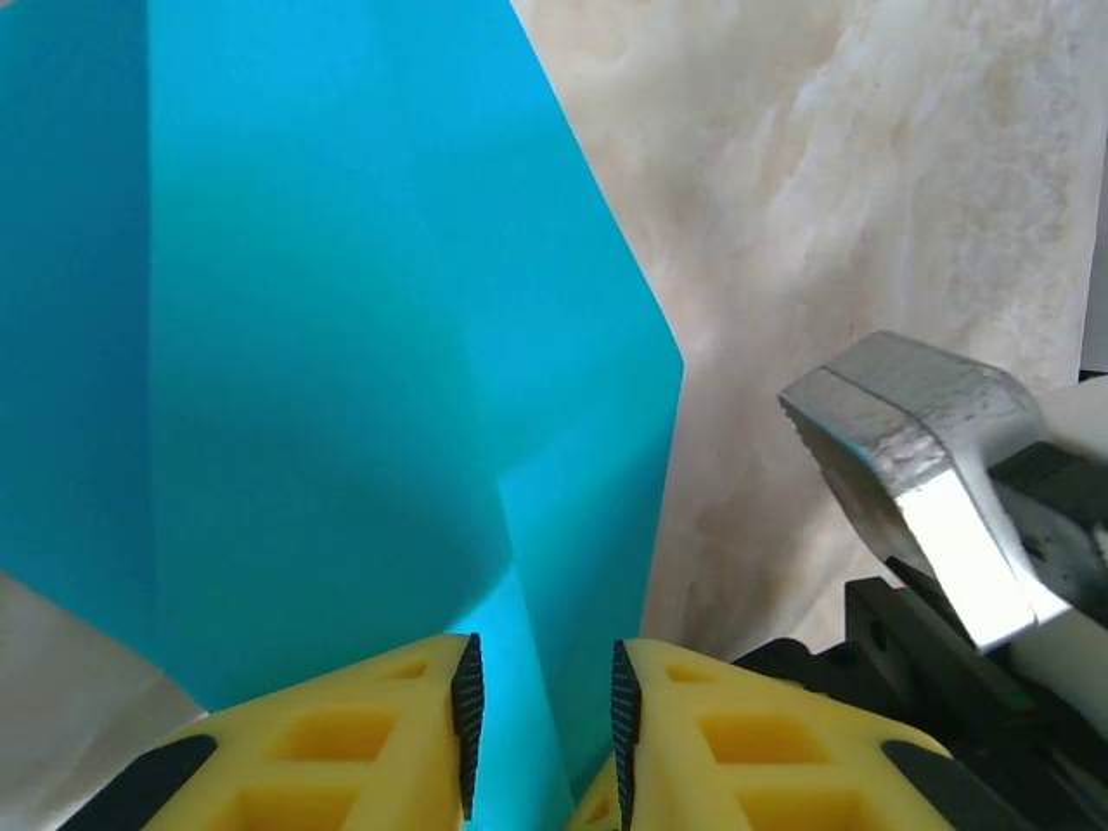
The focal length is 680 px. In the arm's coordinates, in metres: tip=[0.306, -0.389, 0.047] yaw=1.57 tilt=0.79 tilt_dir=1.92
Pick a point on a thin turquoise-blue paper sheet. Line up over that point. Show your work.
Thin turquoise-blue paper sheet: at (340, 364)
Where the gripper would land: (438, 604)
Offset right in the picture ≈ -0.015 m
Offset up in the picture ≈ 0.041 m
Picture right, in the arm's axes = (cos(yaw), sin(yaw)) = (cos(1.57), sin(1.57)) = (0.001, 1.000)
Picture up, in the arm's axes = (-sin(yaw), cos(yaw)) = (-1.000, 0.001)
Move = offset right * picture right + offset up * picture up = -0.015 * (0.001, 1.000) + 0.041 * (-1.000, 0.001) = (-0.041, -0.015) m
Target = tip + move = (0.306, -0.389) + (-0.041, -0.015) = (0.265, -0.404) m
Length of the move = sqrt((-0.041)^2 + (-0.015)^2) = 0.044 m
Already lined up (within 0.02 m)? 0.044 >= 0.02, so no
